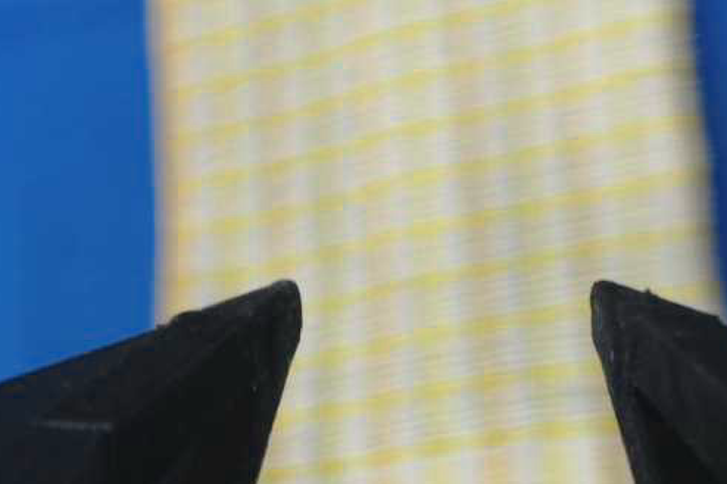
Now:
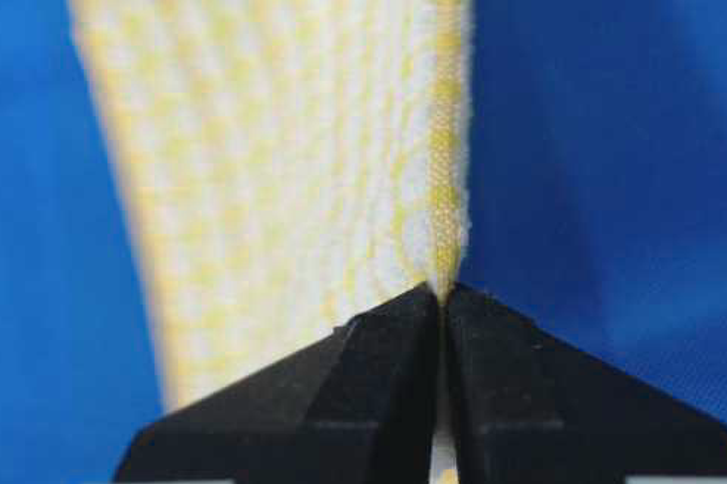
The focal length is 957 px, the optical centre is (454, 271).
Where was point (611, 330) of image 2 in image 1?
out of view
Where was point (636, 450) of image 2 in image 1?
on the gripper
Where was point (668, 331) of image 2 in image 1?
out of view
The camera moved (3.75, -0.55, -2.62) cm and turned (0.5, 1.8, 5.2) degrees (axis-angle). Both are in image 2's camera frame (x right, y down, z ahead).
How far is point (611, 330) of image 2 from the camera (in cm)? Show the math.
Match in image 1: out of view, so can't triangulate
Depth ≈ 24.6 cm
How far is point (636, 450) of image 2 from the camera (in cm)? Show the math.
Match in image 1: it moves with the camera, so can't triangulate
Depth ≈ 8.1 cm
